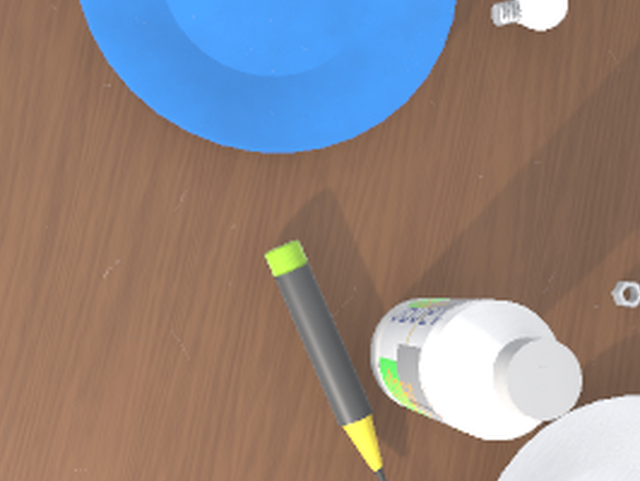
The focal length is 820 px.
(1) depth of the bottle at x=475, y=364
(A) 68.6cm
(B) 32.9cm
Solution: (B)
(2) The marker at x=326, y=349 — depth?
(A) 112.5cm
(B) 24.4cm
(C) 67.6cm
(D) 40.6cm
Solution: (D)
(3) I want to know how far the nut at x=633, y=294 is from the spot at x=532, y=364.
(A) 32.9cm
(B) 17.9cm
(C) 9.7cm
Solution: (B)
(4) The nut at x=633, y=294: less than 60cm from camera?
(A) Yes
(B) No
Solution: (A)
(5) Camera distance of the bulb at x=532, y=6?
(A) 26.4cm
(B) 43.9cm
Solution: (B)
